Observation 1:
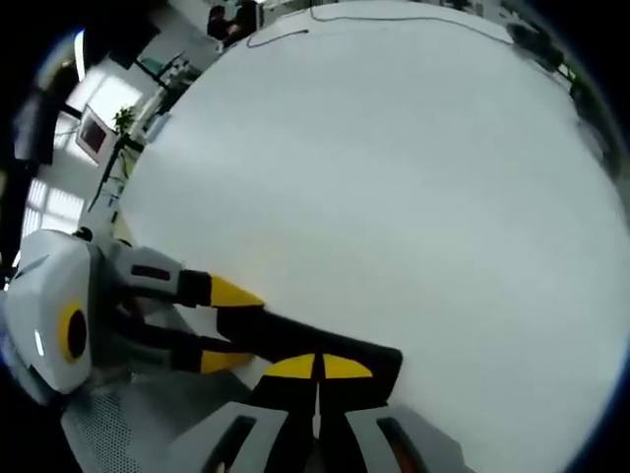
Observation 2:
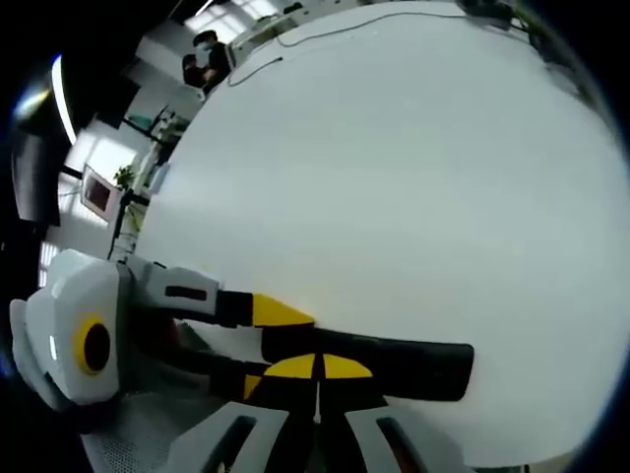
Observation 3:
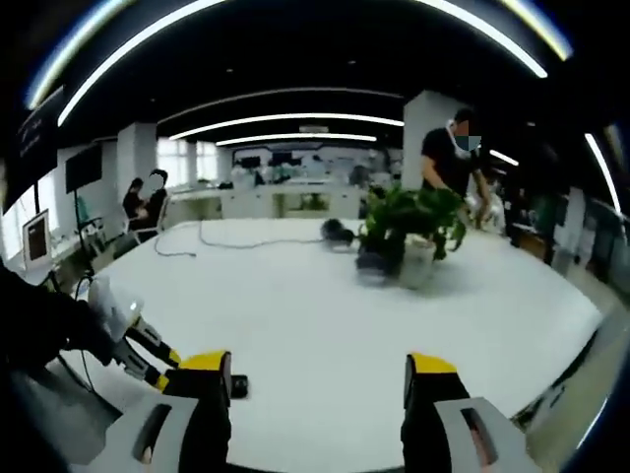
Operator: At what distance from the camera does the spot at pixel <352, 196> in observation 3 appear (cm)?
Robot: 275.7 centimetres
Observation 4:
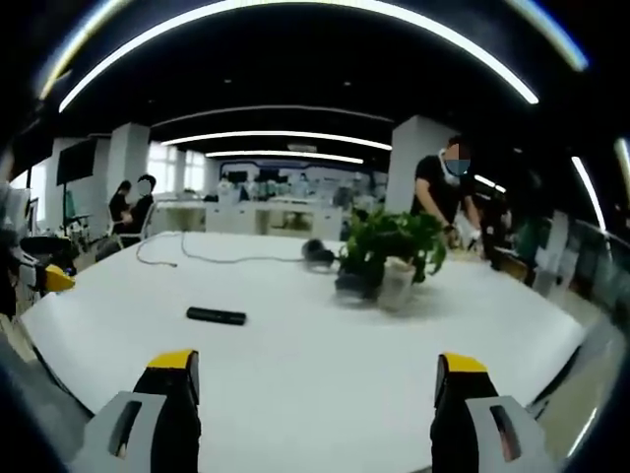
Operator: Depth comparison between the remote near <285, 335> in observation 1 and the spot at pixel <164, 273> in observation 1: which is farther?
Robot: the remote near <285, 335> in observation 1
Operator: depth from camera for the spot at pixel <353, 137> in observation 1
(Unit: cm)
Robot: 16.4 centimetres
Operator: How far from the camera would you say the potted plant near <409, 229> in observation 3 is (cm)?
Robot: 53.8 centimetres
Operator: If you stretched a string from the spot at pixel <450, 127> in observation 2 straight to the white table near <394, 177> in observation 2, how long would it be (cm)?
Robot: 7.9 centimetres
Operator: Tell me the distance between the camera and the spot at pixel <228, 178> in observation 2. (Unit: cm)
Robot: 26.9 centimetres
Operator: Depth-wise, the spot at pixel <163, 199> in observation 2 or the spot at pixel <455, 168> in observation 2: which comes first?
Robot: the spot at pixel <455, 168> in observation 2
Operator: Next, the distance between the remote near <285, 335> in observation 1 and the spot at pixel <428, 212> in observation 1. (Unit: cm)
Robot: 13.2 centimetres
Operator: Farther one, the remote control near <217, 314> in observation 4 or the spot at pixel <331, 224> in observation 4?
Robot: the spot at pixel <331, 224> in observation 4
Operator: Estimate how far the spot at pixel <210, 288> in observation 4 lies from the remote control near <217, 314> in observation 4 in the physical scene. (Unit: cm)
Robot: 15.9 centimetres
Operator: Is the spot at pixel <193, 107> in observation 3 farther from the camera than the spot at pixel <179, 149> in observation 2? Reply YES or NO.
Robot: YES
